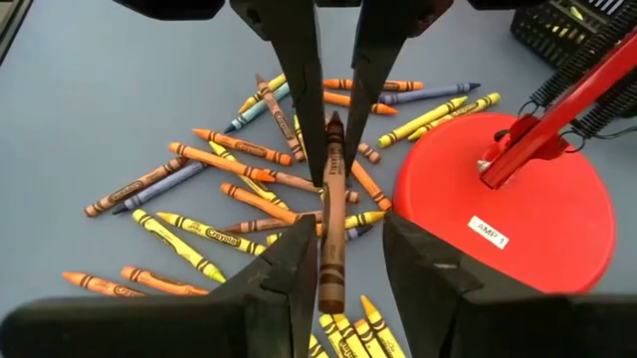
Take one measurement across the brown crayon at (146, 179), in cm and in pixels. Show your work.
True span ≈ 8.6 cm
Opposite edges: (86, 214), (186, 158)
Span in the image = √((186 - 86)² + (214 - 158)²) = 115 px
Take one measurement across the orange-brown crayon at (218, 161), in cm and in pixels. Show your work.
True span ≈ 9.2 cm
Opposite edges: (169, 146), (274, 179)
Span in the image = √((274 - 169)² + (179 - 146)²) = 110 px
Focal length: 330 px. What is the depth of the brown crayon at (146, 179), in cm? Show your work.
Distance = focal length · true span / span in the image = 330 · 8.6 / 115 = 24.7 cm
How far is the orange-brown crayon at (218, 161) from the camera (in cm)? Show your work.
Distance = focal length · true span / span in the image = 330 · 9.2 / 110 = 27.6 cm
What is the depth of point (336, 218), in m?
0.114
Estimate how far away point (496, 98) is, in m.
0.282
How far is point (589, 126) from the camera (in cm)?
15.9
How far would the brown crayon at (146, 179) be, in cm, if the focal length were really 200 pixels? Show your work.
Distance = focal length · true span / span in the image = 200 · 8.6 / 115 = 15.0 cm
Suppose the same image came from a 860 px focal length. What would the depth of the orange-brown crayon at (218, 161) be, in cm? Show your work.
Distance = focal length · true span / span in the image = 860 · 9.2 / 110 = 71.9 cm
